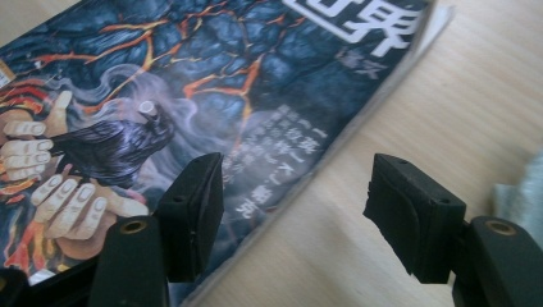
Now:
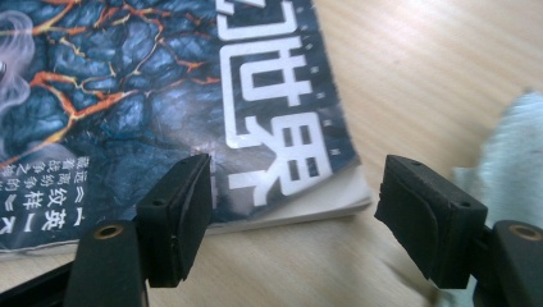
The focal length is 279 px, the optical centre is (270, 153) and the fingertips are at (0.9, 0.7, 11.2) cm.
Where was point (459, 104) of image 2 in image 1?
[501, 127]
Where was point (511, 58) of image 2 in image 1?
out of view
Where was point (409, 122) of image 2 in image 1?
[454, 140]
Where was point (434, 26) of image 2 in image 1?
[480, 53]
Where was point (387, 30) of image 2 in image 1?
[437, 55]
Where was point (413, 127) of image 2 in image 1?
[457, 144]
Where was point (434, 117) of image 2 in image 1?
[478, 137]
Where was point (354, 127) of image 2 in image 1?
[403, 141]
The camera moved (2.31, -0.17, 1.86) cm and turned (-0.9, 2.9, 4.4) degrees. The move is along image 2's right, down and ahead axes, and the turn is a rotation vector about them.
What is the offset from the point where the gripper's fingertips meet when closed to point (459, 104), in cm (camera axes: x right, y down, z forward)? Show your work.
Same point in image 1: (501, 127)
Lens distortion: small, but the shift is too small to rely on once the turn is undone
Estimated depth ≈ 14.0 cm
Right of the camera = (x − centre x) × depth ÷ focal length = (459 − 270) × 14.0 ÷ 279 = 9.5 cm
Down from the camera = (y − centre y) × depth ÷ focal length = (104 − 153) × 14.0 ÷ 279 = -2.5 cm
Offset = (right, down, depth) − fingertips = (9.5, -2.5, 14.0) − (0.9, 0.7, 11.2) = (8.6, -3.2, 2.8) cm
Is that point where the fingertips would close? no
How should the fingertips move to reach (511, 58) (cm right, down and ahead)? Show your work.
Same point in image 1: out of view, so can't triangulate
Estimated depth ≈ 15.3 cm
Right of the camera = (x − centre x) × depth ÷ focal length = (511 − 270) × 15.3 ÷ 279 = 13.2 cm
Down from the camera = (y − centre y) × depth ÷ focal length = (58 − 153) × 15.3 ÷ 279 = -5.2 cm
Offset = (right, down, depth) − fingertips = (13.2, -5.2, 15.3) − (0.9, 0.7, 11.2) = (12.3, -5.9, 4.1) cm
Is that point where the fingertips would close? no
